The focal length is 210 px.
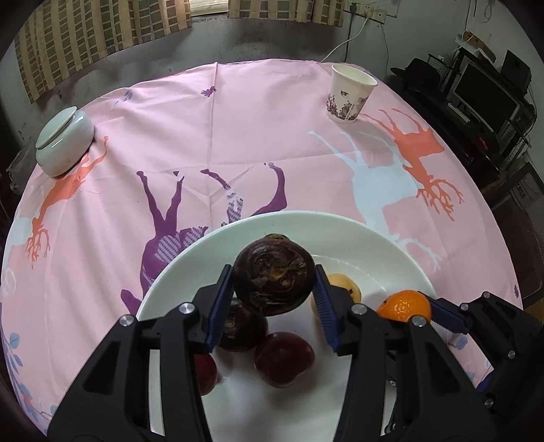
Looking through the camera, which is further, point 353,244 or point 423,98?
point 423,98

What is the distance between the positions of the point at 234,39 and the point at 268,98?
66.9cm

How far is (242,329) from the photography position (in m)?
0.124

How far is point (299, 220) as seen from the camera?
0.544 ft

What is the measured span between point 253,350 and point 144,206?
0.587ft

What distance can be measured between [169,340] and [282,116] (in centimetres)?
30.6

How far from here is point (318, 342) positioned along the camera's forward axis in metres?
0.140

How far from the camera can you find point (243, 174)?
0.745ft

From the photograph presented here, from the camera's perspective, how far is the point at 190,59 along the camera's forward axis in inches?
26.60

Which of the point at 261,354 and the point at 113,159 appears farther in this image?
the point at 113,159

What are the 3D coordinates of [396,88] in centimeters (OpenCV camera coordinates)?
(71.6, -73.6, 88.1)

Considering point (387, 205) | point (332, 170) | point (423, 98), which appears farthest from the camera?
point (423, 98)

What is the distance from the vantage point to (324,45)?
72.9 cm

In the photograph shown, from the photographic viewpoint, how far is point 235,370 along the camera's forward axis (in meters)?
0.125

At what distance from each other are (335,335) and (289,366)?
58 mm

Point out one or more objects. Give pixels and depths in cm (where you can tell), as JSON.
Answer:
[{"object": "dark red fruit", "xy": [284, 358], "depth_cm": 10.4}, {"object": "dark brown water chestnut", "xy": [274, 273]}, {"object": "patterned paper cup", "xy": [350, 93], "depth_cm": 24.3}, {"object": "yellow spotted fruit", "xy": [346, 284]}, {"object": "white plate", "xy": [357, 238], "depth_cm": 16.6}, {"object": "lidded white ceramic jar", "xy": [64, 139]}]

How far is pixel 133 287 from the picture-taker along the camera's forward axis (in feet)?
0.505

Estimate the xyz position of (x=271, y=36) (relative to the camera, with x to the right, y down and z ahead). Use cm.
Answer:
(-0.3, -79.0, 66.7)
